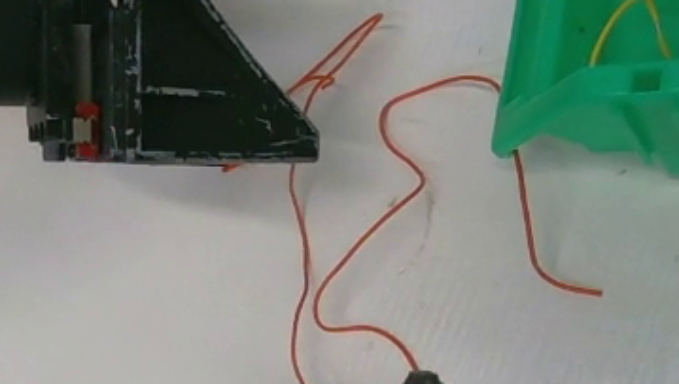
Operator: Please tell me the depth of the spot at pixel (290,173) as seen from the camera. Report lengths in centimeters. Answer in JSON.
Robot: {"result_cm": 38.6}
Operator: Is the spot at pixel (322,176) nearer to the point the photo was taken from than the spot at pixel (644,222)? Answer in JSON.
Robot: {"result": false}
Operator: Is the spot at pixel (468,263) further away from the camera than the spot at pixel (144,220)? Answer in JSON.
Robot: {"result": false}
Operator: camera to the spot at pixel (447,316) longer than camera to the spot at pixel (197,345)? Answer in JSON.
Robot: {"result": false}
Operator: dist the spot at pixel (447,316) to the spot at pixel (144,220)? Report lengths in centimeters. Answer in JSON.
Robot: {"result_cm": 17.2}
